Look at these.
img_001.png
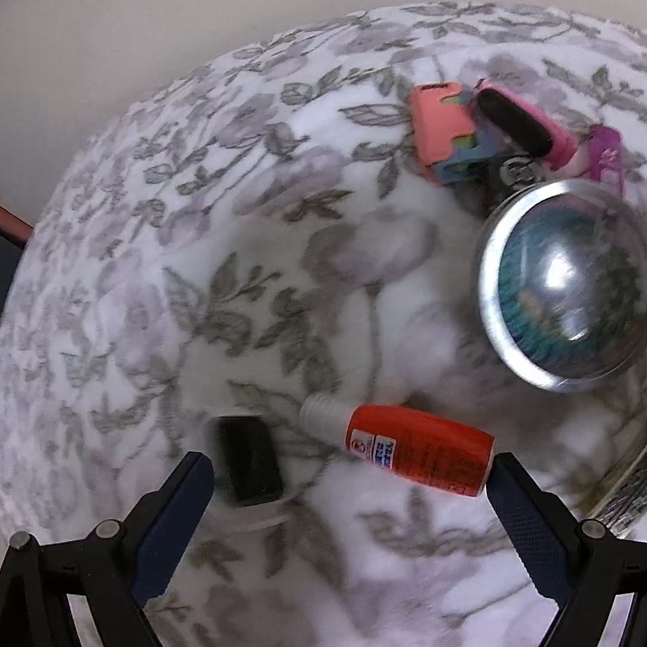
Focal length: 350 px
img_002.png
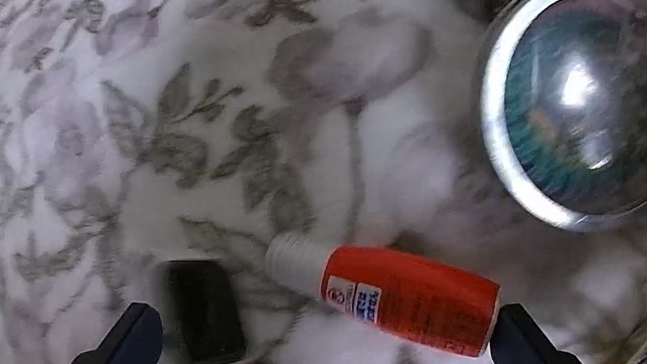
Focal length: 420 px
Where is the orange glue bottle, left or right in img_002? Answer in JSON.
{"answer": "right"}
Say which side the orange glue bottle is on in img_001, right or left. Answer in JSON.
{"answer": "right"}
